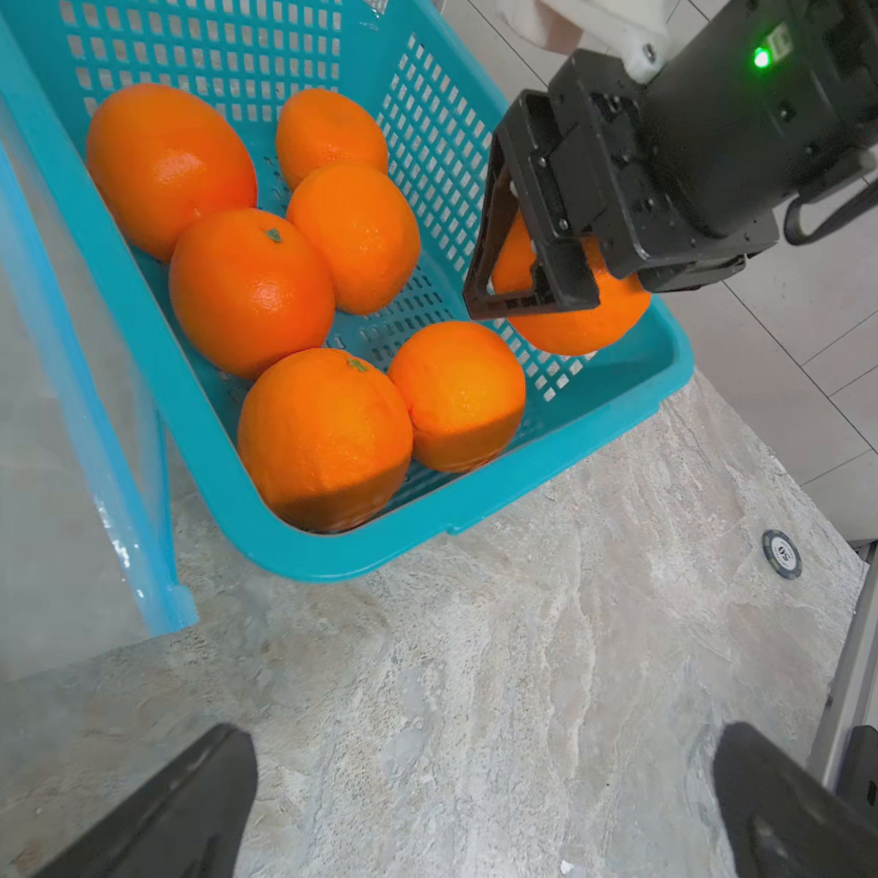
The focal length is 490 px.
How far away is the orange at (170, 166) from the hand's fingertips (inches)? 11.0 inches
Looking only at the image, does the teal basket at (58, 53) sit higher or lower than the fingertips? higher
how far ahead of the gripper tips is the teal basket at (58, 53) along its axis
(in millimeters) 252 millimeters
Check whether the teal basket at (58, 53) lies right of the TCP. no
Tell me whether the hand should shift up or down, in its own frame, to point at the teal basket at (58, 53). up
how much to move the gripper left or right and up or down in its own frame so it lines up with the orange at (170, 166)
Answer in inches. left by 6.2 inches / up by 3.8 inches
